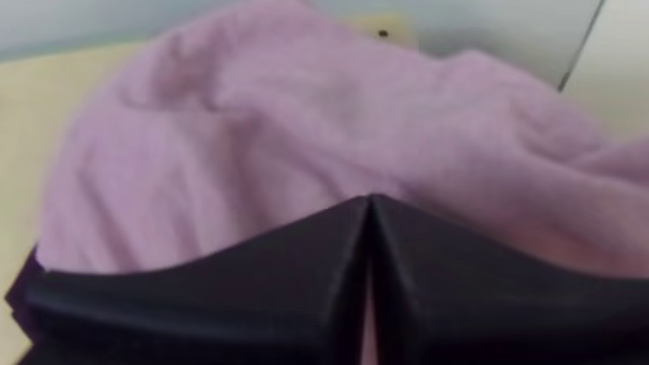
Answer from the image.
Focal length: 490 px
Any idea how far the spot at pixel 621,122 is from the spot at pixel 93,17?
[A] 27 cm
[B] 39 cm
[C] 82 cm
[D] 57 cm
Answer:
[C] 82 cm
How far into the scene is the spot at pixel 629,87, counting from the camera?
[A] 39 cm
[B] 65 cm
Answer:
[B] 65 cm
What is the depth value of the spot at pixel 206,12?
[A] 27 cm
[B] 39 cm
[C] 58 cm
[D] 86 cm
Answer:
[B] 39 cm
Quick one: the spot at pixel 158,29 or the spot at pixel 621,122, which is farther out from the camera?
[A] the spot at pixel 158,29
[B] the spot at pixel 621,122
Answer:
[B] the spot at pixel 621,122
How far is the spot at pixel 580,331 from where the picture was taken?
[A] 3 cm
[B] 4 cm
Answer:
[B] 4 cm
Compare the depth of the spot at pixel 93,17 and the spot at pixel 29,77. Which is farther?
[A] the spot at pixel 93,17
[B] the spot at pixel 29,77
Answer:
[A] the spot at pixel 93,17
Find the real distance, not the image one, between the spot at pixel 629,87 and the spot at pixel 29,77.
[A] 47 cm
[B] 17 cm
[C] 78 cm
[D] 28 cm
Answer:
[C] 78 cm
